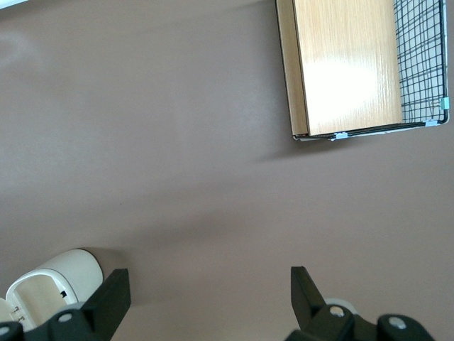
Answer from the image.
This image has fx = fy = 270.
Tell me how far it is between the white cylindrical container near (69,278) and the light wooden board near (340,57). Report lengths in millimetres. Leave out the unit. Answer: 651
